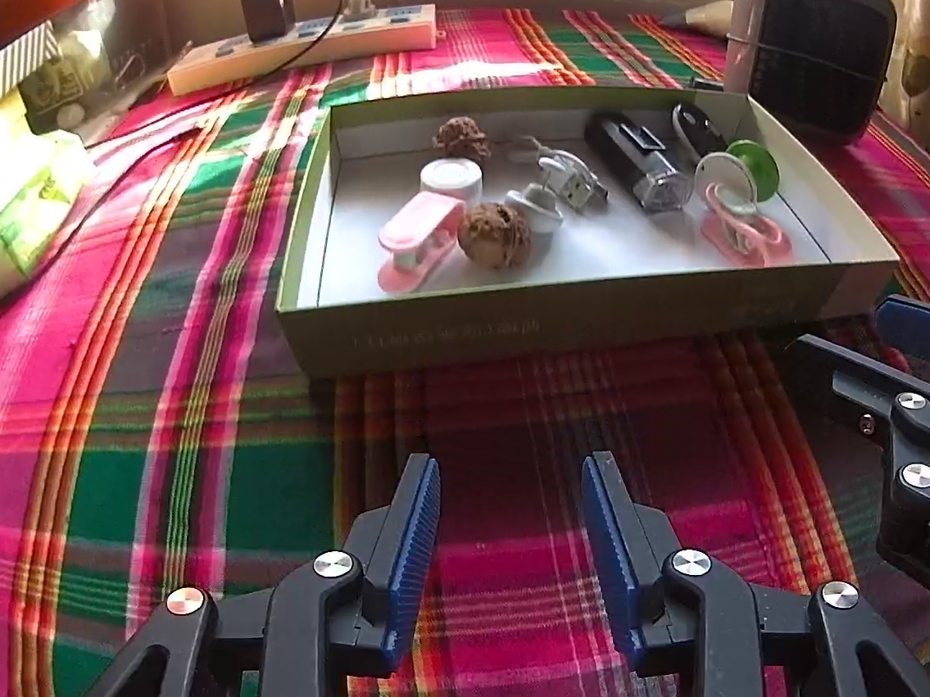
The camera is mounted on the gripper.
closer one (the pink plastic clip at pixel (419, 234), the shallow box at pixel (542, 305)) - the shallow box
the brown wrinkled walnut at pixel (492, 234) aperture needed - 2.7 cm
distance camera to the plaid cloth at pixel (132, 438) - 14.8 cm
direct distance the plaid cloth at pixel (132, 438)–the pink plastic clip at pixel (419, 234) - 13.5 cm
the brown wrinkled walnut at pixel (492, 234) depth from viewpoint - 17.9 cm
